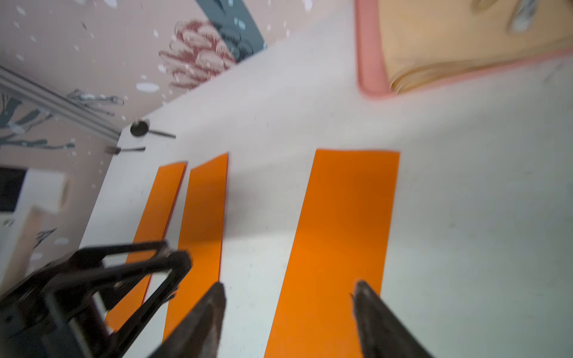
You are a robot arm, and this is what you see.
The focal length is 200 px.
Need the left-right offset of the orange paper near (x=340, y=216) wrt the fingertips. right by 0.062 m
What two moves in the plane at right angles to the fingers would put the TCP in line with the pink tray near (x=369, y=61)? right by 0.115 m and up by 0.096 m
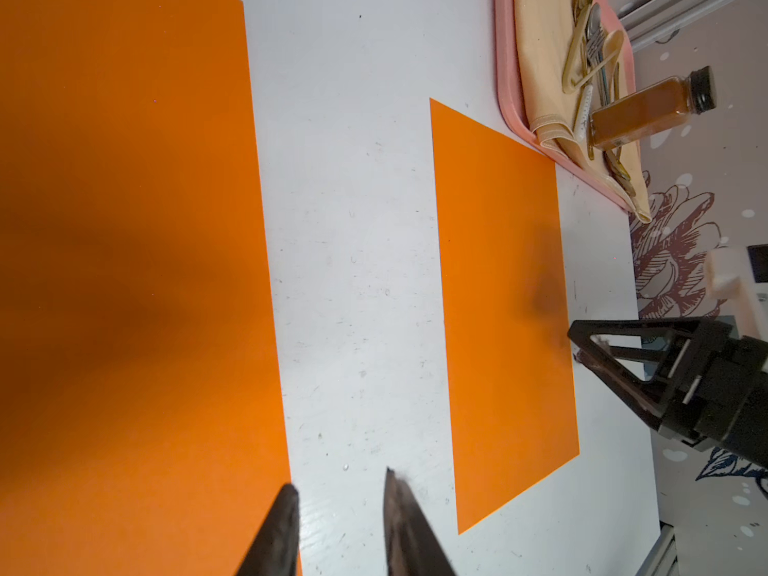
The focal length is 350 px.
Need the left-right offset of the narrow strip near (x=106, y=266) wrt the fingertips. left by 0.091 m
